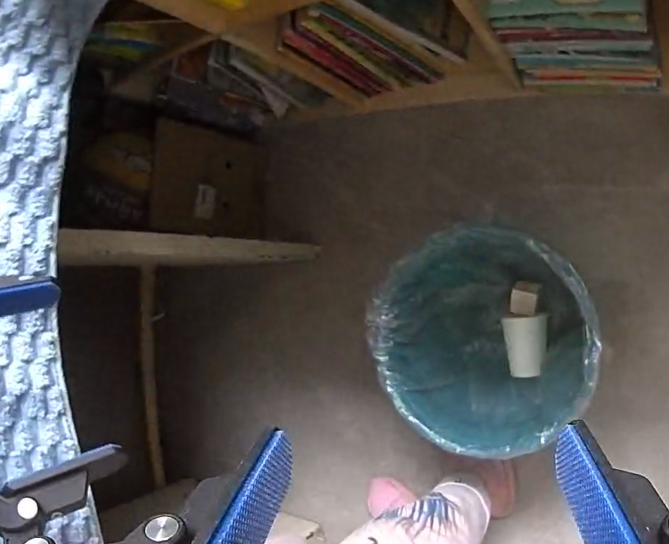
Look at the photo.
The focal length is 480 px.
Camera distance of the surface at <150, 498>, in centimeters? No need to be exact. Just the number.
100
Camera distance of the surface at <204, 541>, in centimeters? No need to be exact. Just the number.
7
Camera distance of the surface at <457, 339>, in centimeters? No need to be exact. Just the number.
61
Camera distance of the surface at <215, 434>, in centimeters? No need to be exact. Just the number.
106
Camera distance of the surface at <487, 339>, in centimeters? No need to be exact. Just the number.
63
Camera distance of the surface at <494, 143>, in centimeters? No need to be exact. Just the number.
72
